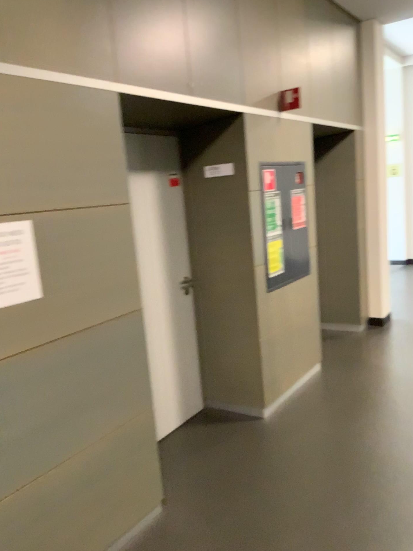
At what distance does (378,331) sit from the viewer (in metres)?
4.95

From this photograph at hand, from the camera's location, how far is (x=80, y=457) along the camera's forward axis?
197 centimetres

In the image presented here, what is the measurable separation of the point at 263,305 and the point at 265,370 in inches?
18.1

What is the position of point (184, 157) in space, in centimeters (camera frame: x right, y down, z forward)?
(-15, -81, 321)

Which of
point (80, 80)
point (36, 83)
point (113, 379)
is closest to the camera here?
point (36, 83)

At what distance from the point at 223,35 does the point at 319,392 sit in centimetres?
260

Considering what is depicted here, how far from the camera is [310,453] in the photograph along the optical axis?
2829mm

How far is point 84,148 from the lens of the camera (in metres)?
1.92

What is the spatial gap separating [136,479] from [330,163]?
3.66 m

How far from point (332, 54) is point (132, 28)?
2.51 meters

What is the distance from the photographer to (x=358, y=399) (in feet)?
11.4

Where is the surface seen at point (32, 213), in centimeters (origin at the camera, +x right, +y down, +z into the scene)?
(-65, -23, 174)

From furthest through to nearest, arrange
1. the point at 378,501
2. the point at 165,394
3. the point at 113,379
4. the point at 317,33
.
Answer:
1. the point at 317,33
2. the point at 165,394
3. the point at 378,501
4. the point at 113,379

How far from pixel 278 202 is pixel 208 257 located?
0.63m

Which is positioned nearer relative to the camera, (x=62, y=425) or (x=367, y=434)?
(x=62, y=425)

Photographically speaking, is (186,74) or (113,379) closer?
(113,379)

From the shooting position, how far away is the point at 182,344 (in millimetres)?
3298

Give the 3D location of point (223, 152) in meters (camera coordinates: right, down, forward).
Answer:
(0.12, -0.82, 3.10)

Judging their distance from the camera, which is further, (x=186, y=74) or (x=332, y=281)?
(x=332, y=281)

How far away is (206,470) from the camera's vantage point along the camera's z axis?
9.01ft

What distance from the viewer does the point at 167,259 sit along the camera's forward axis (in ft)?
10.3

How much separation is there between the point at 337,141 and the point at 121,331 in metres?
3.49

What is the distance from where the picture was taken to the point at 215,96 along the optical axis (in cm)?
266
